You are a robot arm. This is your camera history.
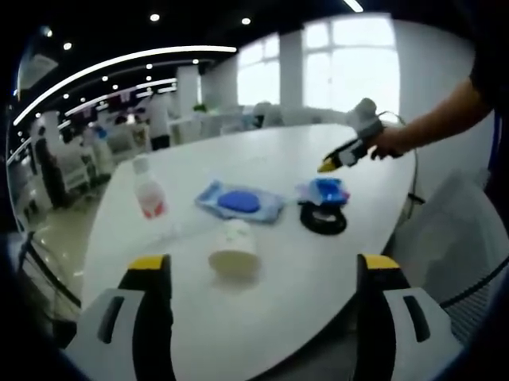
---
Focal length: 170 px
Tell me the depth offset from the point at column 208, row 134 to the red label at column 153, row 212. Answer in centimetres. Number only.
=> -138
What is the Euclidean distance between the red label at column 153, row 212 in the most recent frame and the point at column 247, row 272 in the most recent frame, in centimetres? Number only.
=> 20
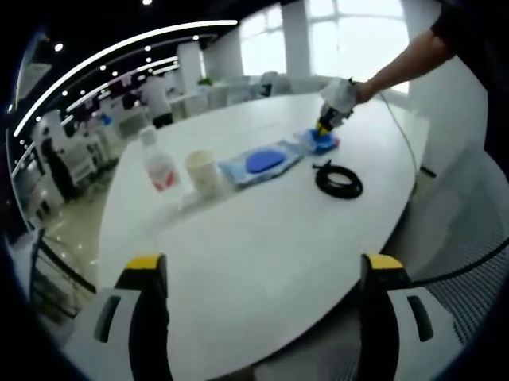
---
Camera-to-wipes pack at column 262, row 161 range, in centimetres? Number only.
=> 42
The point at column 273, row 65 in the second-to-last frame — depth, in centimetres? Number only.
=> 305
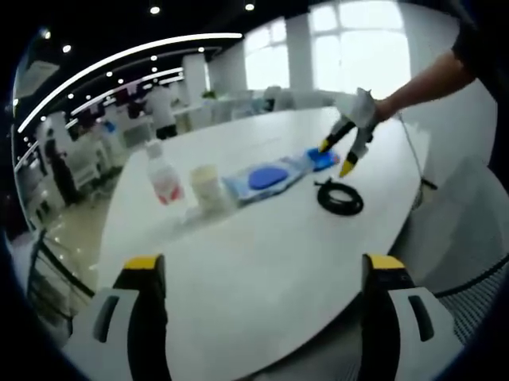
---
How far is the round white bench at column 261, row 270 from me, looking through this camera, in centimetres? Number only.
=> 24
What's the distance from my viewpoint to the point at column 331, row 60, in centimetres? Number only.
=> 206
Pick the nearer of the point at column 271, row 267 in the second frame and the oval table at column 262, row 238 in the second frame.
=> point at column 271, row 267 in the second frame
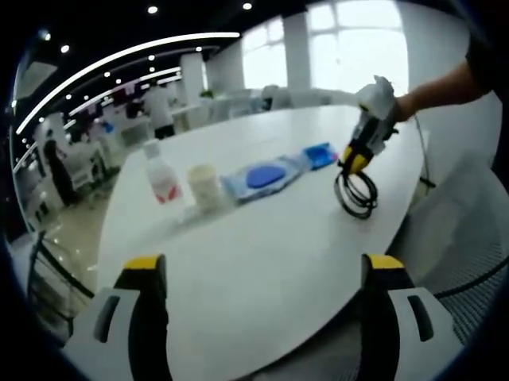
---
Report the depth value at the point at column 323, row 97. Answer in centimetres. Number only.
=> 251
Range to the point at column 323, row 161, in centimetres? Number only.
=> 49
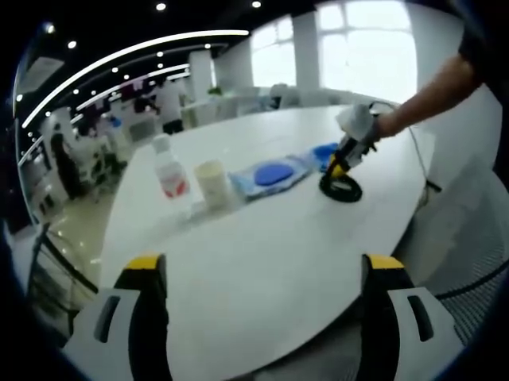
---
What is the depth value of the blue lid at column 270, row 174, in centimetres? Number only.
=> 43
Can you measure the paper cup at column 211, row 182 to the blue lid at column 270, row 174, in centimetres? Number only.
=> 17
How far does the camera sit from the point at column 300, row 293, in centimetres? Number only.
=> 19
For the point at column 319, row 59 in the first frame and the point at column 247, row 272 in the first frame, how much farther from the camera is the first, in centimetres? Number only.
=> 197
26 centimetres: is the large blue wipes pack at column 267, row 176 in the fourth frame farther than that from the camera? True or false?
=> True
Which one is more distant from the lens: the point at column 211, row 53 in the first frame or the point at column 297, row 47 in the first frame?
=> point at column 211, row 53 in the first frame
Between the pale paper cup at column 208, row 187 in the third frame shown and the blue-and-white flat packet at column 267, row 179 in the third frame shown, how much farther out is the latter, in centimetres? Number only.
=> 11
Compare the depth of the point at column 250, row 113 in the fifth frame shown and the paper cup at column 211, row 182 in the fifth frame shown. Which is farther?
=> point at column 250, row 113 in the fifth frame shown
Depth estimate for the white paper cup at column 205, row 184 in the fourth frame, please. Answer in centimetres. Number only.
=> 32
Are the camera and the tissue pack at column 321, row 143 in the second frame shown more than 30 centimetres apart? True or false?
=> True
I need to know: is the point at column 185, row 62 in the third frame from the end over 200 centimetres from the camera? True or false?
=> True
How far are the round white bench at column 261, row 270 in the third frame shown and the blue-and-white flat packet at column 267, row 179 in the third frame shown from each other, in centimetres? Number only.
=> 25
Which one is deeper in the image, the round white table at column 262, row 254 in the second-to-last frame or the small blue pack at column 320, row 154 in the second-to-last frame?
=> small blue pack
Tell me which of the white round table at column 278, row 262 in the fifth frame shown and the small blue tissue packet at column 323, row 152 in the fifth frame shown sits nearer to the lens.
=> white round table
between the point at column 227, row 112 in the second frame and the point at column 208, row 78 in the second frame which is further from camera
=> point at column 208, row 78 in the second frame
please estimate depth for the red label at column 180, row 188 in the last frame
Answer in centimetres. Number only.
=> 29
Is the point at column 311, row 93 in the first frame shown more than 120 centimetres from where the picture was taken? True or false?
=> True
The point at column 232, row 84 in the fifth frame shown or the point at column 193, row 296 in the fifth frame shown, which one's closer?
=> point at column 193, row 296 in the fifth frame shown
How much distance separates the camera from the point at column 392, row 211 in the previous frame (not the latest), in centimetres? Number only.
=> 30
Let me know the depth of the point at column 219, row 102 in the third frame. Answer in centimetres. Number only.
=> 155
